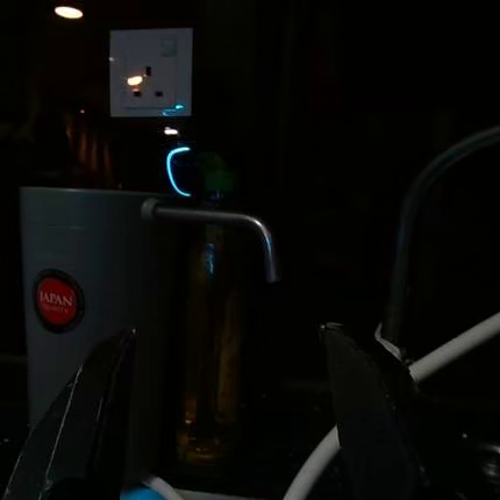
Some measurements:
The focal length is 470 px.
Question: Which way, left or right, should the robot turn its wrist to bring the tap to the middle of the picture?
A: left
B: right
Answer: A

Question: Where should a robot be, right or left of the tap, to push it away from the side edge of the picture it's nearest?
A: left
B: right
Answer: A

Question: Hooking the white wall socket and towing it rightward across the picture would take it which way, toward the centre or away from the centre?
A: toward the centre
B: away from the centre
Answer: A

